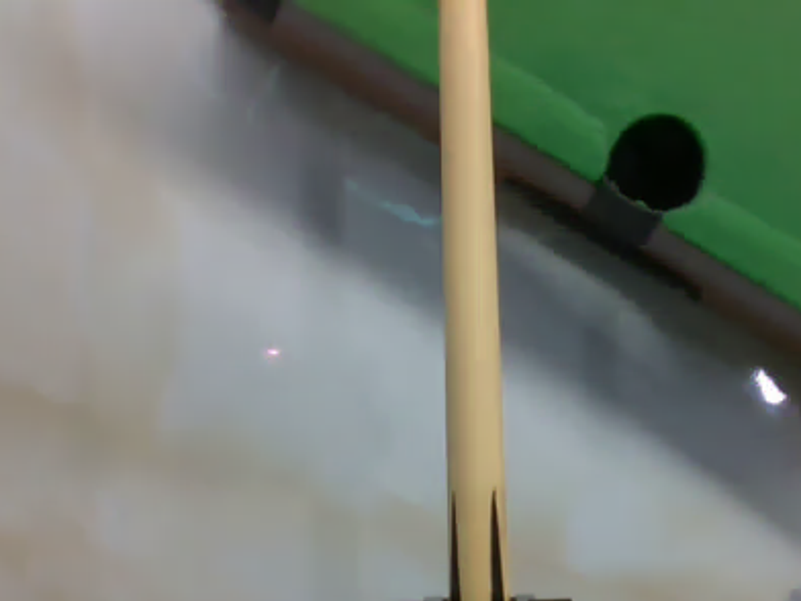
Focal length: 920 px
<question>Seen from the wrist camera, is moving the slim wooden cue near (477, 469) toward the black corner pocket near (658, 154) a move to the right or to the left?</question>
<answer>Right</answer>
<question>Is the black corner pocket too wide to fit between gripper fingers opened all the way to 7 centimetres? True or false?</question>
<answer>False</answer>
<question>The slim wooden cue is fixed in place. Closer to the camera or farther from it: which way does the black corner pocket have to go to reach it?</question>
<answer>Closer</answer>
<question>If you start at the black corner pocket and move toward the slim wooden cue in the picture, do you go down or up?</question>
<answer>Down</answer>
